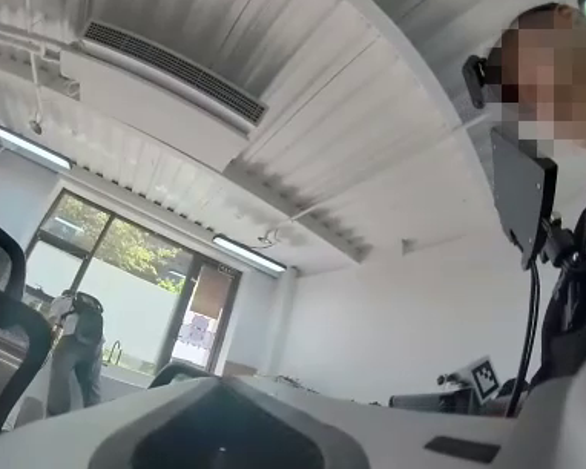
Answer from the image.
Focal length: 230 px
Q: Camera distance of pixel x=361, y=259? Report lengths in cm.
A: 554.0 cm
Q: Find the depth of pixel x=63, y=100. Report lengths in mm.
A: 2170 mm
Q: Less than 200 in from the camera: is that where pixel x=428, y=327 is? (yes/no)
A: Yes
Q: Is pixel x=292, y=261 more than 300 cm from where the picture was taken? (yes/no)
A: Yes
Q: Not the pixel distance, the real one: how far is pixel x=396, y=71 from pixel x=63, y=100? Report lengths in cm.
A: 441.3 cm
